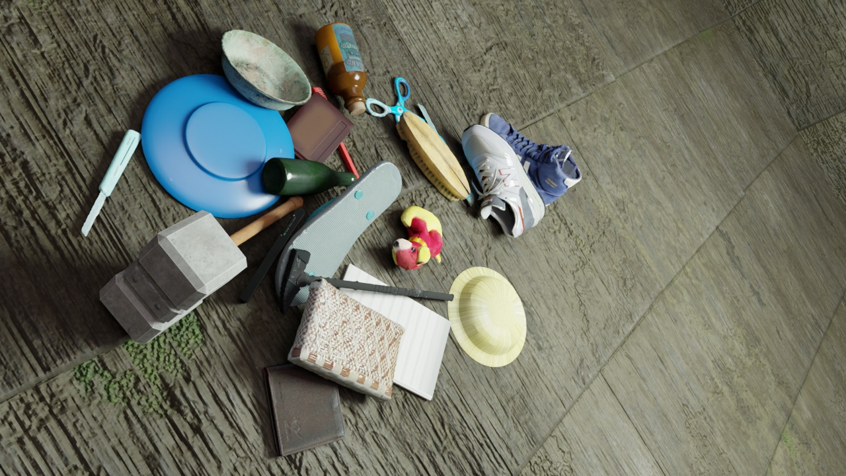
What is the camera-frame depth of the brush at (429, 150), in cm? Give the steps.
Edges: (402, 114), (465, 199)
Actual size across the view ≈ 19.5 cm
Apparent size = √((465 - 402)² + (199 - 114)²) = 106 px
Focal length ≈ 610 px
Depth = focal length · actual size / apparent size = 610 · 19.5 / 106 = 112.2 cm
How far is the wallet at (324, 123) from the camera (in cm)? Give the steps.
Edges: (337, 108), (296, 155)
Actual size across the view ≈ 10.2 cm
Apparent size = √((337 - 296)² + (155 - 108)²) = 62 px
Depth = focal length · actual size / apparent size = 610 · 10.2 / 62 = 100.4 cm
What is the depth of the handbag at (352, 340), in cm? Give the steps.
Edges: (300, 321), (397, 359)
Actual size across the view ≈ 15.0 cm
Apparent size = √((397 - 300)² + (359 - 321)²) = 104 px
Depth = focal length · actual size / apparent size = 610 · 15.0 / 104 = 88.0 cm
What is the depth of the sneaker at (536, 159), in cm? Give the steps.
Edges: (486, 113), (556, 200)
Actual size across the view ≈ 22.8 cm
Apparent size = √((556 - 486)² + (200 - 113)²) = 112 px
Depth = focal length · actual size / apparent size = 610 · 22.8 / 112 = 124.2 cm
